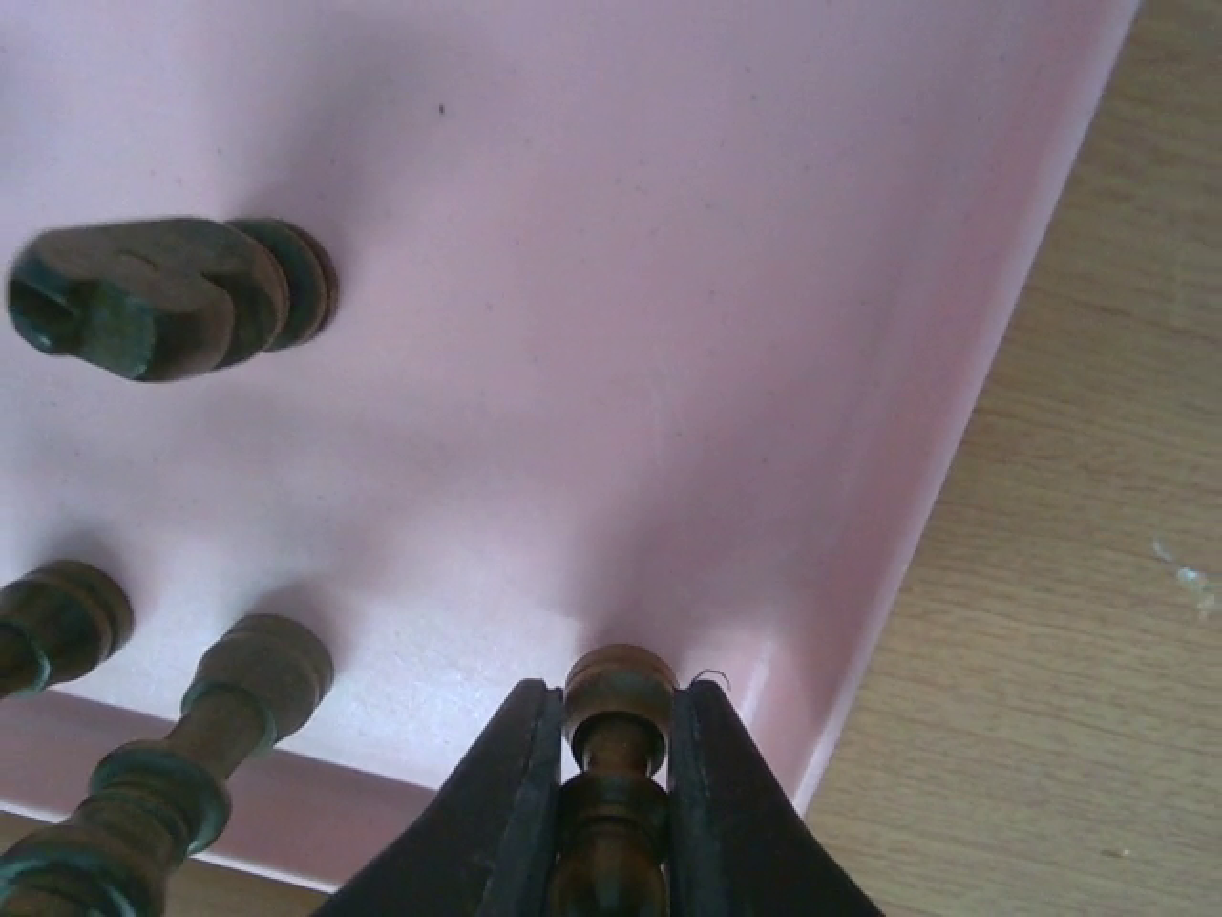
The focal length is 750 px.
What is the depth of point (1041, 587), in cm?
10.5
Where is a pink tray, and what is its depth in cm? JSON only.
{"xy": [684, 262], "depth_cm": 9.3}
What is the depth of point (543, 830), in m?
0.061
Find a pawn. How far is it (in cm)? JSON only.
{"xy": [155, 807], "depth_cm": 8.0}
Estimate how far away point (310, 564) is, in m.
0.110
